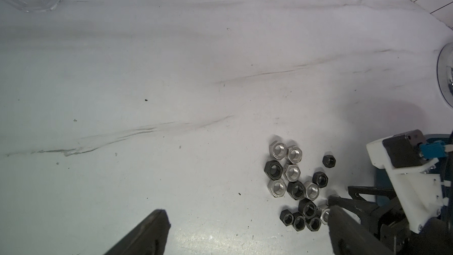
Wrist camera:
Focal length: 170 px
(1) From the wrist camera's view, on which side of the gripper, right or left, could another object sit while sharing the shiny hexagonal nut at (277, 148)'s side?
Solution: Right
(2) Without any mirroring error, which side of the gripper does the shiny hexagonal nut at (277, 148) show up on in the camera image, right or left?
Solution: Right
(3) Is the gripper's horizontal pixel coordinate larger or smaller than the black nut at (274, 169)'s, when x is measured from the right edge of the camera image?
Solution: Larger
